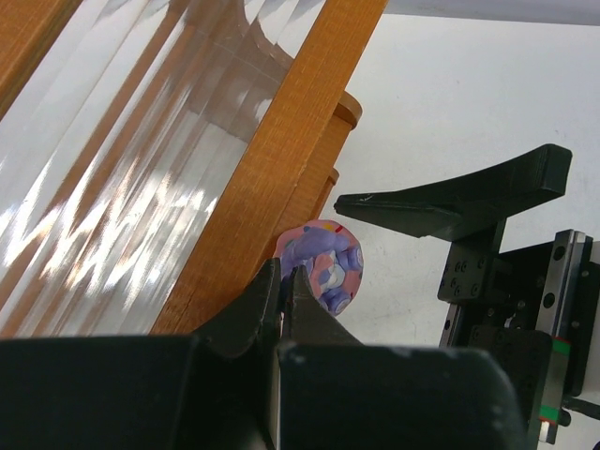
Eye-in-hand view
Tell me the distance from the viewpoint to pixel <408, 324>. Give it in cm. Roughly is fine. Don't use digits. forty-six centimetres
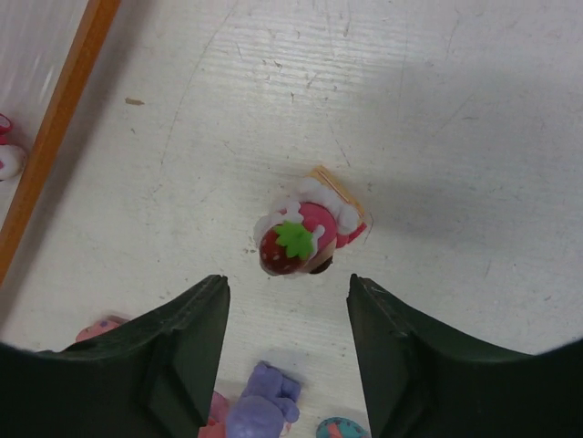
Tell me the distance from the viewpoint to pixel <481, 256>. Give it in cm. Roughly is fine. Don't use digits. twenty centimetres
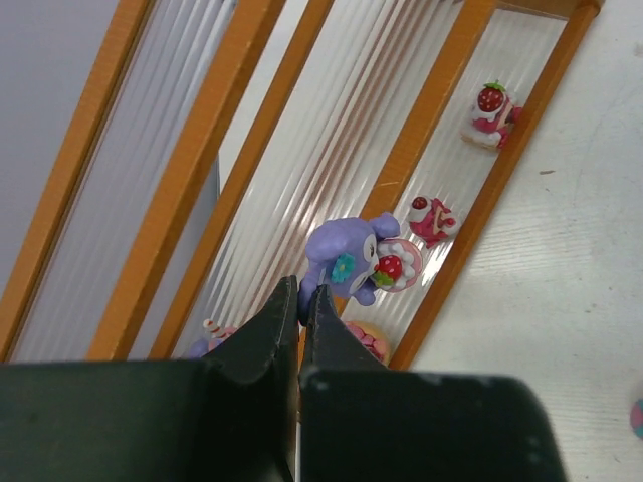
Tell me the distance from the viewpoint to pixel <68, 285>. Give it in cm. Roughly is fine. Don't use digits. twenty-two centimetres
